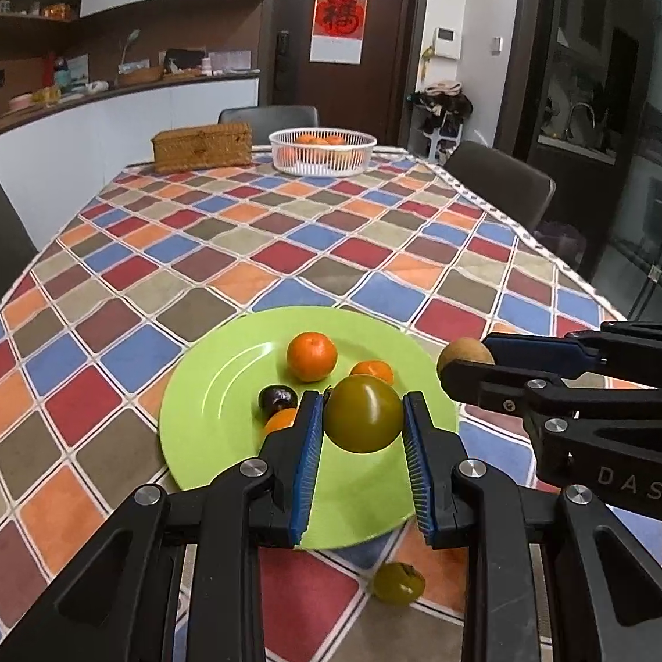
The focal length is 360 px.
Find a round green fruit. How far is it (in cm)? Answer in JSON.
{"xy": [365, 413], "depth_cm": 10.9}
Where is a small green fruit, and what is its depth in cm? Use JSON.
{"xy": [399, 583], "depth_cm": 14.9}
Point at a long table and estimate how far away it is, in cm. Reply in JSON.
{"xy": [308, 242], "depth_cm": 49.2}
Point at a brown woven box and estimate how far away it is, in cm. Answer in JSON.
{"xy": [202, 147], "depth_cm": 74.2}
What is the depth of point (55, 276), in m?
0.372
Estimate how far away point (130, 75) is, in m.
1.293
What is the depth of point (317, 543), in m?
0.168
